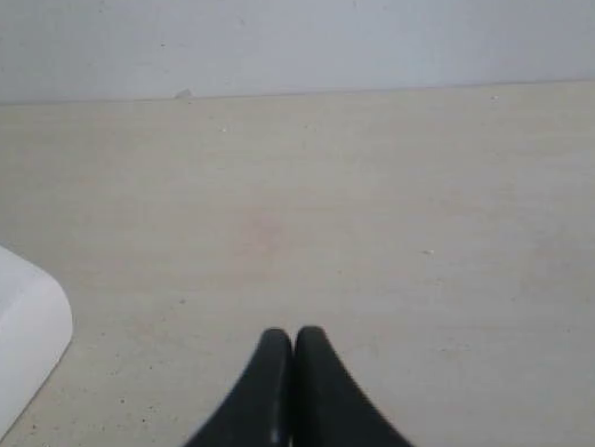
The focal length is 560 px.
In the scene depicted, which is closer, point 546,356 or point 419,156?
point 546,356

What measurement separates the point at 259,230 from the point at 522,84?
391 mm

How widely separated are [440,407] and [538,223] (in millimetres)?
197

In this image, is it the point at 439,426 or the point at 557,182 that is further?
the point at 557,182

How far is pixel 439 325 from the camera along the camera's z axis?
1.201 ft

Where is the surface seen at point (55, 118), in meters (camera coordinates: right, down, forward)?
(-0.291, -0.127, 0.681)

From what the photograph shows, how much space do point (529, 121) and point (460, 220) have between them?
196mm

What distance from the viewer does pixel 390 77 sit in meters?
0.67

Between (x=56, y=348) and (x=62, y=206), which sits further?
(x=62, y=206)

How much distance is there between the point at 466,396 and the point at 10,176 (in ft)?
1.57

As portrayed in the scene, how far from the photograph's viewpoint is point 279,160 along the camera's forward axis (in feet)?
1.83

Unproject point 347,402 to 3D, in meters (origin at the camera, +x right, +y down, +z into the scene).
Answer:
(0.008, 0.027, 0.086)

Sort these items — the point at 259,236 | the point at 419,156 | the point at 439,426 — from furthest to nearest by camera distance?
the point at 419,156 > the point at 259,236 > the point at 439,426

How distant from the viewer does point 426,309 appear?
378 mm

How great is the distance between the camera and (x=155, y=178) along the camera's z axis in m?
0.55

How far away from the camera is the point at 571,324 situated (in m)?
0.36

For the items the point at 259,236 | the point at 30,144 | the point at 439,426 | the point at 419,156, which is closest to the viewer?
the point at 439,426

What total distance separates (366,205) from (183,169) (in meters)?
0.19

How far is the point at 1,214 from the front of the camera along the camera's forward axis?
512 mm

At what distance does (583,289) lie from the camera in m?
0.38

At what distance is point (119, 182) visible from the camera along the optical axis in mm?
547

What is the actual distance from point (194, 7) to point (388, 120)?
0.25 metres

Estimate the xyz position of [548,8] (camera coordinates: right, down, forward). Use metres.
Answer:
(0.266, -0.228, 0.601)
